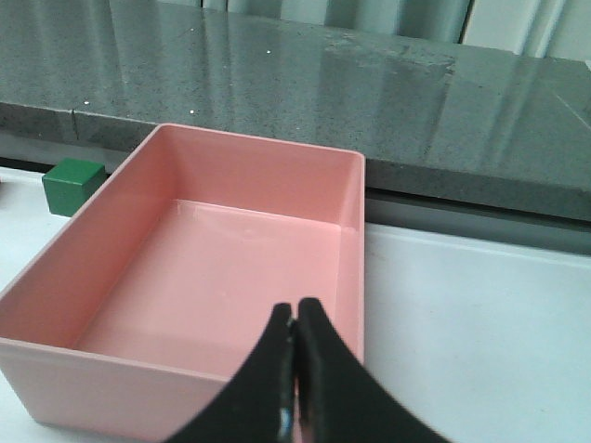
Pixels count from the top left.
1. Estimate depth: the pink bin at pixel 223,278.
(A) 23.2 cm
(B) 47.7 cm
(B)
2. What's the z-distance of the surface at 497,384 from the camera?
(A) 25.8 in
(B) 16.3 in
(B)
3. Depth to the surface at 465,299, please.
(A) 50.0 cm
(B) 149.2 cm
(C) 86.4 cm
(A)
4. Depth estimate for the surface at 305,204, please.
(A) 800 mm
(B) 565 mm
(B)
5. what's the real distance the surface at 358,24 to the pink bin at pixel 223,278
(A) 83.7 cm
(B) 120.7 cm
(A)
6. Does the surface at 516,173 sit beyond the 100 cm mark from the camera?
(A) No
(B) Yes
(A)
